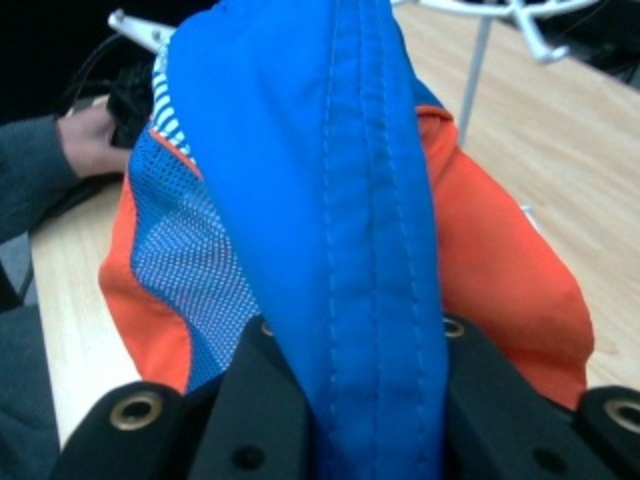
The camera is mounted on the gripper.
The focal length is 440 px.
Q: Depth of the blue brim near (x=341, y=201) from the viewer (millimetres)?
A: 73 mm.
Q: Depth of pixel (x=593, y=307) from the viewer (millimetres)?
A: 325 mm.
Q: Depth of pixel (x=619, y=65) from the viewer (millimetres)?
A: 1543 mm.
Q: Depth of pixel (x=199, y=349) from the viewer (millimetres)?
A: 127 mm.
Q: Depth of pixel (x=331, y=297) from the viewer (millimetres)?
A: 68 mm.
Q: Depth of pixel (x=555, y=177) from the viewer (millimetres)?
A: 404 mm.
